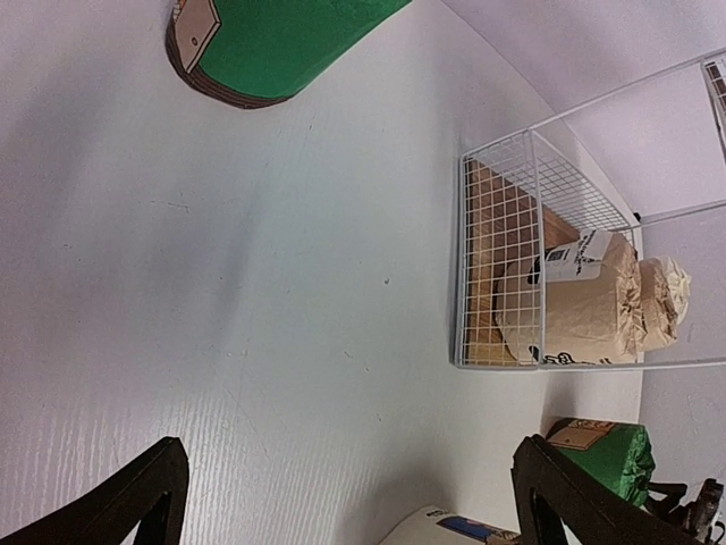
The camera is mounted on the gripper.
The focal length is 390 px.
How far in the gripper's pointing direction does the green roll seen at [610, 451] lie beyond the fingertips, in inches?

5.5 inches.

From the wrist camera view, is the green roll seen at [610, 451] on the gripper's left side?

No.

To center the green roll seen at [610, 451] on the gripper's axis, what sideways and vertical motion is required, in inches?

10.8 inches right; 8.9 inches down.

